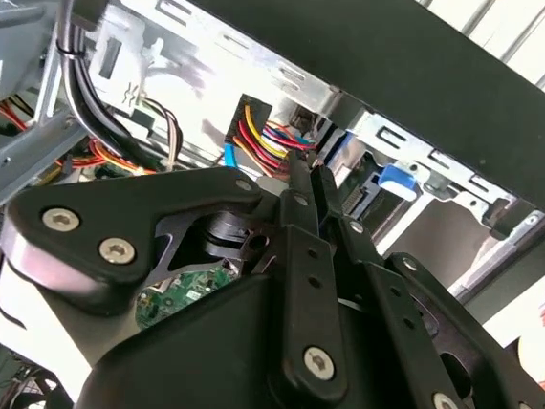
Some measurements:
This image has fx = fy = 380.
what depth is the spot at pixel (42, 275) at
(A) 7 cm (B) 14 cm
(A)
In the actual world, the spot at pixel (108, 46) is how far from the spot at pixel (261, 356)?
(A) 48 cm (B) 99 cm (C) 204 cm (D) 23 cm
(D)
quick check: the spot at pixel (261, 356) or the spot at pixel (108, 46) closer to cam?
(A) the spot at pixel (108, 46) (B) the spot at pixel (261, 356)
(B)
The spot at pixel (410, 181) or the spot at pixel (380, 63), which one's closer?
(A) the spot at pixel (380, 63) (B) the spot at pixel (410, 181)
(A)
The spot at pixel (442, 6) — depth?
(A) 17 cm (B) 27 cm
(B)
distance from camera to the spot at pixel (401, 215)?
(A) 18 cm (B) 35 cm
(A)
